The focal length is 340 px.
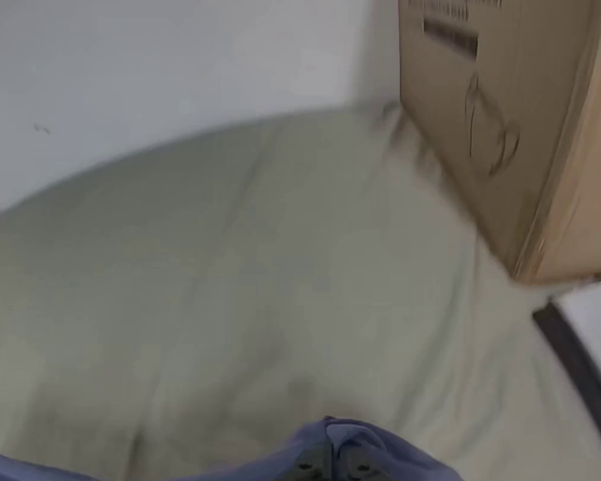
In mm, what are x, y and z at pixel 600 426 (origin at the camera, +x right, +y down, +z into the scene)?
(271, 154, 190)

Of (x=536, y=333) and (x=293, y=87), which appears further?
(x=293, y=87)

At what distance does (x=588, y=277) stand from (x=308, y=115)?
63.5 centimetres

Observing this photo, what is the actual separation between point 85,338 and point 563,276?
59.3cm

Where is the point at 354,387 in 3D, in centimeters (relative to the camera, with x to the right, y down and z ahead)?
(4.7, 12.8, 27.5)

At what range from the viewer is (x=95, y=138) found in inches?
31.61

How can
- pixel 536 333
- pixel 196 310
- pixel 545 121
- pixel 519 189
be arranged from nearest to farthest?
1. pixel 545 121
2. pixel 536 333
3. pixel 519 189
4. pixel 196 310

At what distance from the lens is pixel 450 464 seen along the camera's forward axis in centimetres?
20.8

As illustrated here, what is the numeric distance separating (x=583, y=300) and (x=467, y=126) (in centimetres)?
27.3

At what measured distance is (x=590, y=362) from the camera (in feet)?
0.766

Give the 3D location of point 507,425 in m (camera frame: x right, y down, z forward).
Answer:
(0.175, 0.150, 0.220)

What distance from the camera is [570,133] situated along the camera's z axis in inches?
8.58

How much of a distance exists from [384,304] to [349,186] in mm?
225

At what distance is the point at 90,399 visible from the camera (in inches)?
11.98

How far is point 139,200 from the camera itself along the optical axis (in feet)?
1.985

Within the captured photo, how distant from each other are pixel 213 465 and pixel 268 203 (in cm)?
36.0

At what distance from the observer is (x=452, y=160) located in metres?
0.499

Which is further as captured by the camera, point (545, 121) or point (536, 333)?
point (536, 333)

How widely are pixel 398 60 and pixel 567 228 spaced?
61.0cm

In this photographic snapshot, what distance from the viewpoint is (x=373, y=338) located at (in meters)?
0.309

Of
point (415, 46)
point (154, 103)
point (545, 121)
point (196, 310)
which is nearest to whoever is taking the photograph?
point (545, 121)

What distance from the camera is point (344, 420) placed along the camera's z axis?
0.809 ft

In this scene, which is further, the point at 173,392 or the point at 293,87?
the point at 293,87
